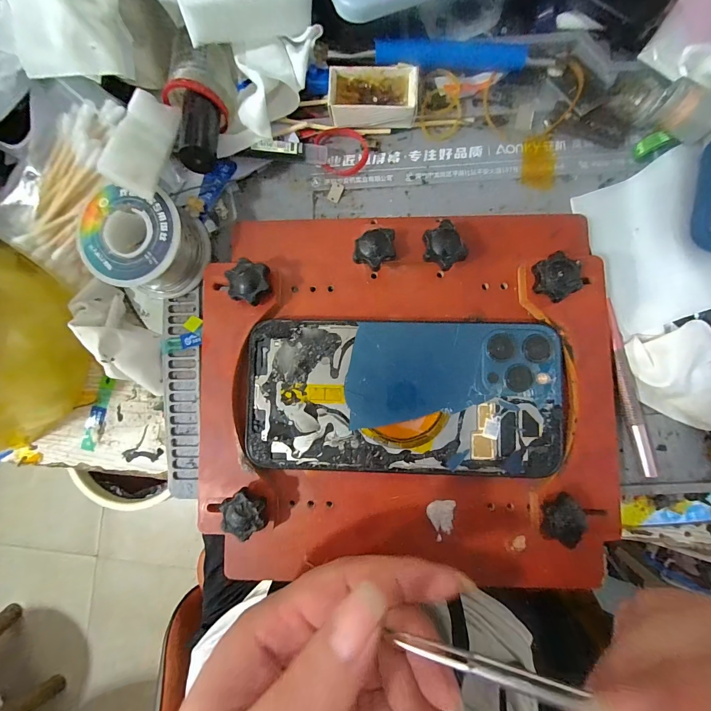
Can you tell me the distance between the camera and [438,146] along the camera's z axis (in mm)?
197

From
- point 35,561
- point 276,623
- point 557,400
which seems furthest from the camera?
point 35,561

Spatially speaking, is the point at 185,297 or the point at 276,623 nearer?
the point at 276,623

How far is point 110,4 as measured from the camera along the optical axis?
0.536 ft

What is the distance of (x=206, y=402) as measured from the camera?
175mm

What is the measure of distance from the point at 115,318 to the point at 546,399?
0.791 feet

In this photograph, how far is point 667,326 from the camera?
0.179 m

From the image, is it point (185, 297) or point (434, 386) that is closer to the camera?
point (434, 386)

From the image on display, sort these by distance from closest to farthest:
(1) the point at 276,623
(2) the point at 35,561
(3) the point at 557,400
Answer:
(1) the point at 276,623, (3) the point at 557,400, (2) the point at 35,561

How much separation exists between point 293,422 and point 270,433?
1.3 cm

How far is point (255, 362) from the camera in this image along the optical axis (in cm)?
17.6

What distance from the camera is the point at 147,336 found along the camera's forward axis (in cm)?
19.2

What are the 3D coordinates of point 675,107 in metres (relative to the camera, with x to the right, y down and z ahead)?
(0.152, -0.118, 0.157)

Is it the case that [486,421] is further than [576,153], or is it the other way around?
[576,153]

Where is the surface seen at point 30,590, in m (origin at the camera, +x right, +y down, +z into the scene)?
(-0.936, 0.679, 0.947)

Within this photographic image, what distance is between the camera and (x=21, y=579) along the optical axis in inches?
37.80

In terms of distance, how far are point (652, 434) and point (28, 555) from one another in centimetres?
148.2

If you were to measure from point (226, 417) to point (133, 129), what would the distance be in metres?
0.144

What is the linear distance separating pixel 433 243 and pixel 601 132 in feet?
0.416

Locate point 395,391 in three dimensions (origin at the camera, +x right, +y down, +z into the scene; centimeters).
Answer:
(2.1, 1.9, 16.9)

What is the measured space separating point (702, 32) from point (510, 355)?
0.192 m

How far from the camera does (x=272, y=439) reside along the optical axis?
0.564ft

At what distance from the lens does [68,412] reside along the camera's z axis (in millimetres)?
207
